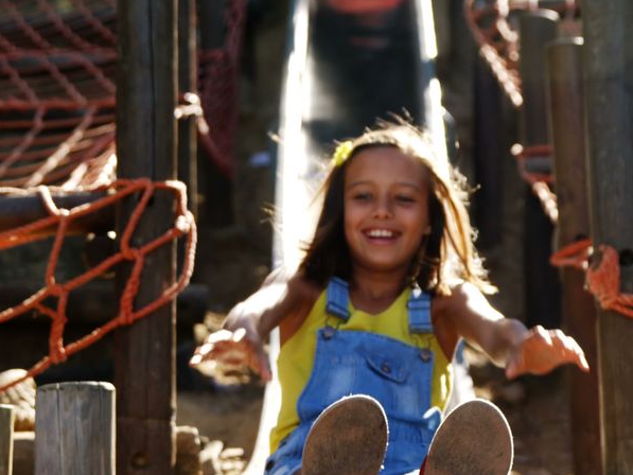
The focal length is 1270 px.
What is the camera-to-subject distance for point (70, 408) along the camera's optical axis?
7.04ft

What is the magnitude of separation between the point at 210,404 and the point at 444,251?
2122 millimetres

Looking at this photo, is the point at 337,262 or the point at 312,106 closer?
the point at 337,262

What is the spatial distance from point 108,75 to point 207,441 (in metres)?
1.78

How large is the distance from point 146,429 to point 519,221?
4.08 metres

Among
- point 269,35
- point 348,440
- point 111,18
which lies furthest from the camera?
point 269,35

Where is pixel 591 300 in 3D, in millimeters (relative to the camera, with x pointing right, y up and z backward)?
(838, -192, -3840)

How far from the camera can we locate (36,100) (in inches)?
187

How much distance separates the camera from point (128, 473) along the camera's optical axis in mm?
2969

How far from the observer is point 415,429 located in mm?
2441

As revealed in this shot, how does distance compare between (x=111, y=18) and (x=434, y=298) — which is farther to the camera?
(x=111, y=18)

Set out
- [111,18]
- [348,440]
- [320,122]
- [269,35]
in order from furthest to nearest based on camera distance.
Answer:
[269,35], [111,18], [320,122], [348,440]

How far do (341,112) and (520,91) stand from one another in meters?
0.78

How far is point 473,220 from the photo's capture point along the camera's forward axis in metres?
6.55

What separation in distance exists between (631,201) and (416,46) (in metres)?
2.99

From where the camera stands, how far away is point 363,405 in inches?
71.0

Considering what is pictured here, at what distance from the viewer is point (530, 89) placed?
4.36m

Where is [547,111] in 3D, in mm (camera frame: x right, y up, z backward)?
(806, 439, -4401)

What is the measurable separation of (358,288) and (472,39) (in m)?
4.31

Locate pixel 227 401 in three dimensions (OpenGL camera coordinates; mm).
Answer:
(-331, -611, -4739)

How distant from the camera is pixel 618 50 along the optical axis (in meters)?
2.87

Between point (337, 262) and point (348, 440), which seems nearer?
point (348, 440)

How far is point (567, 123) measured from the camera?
3521 mm
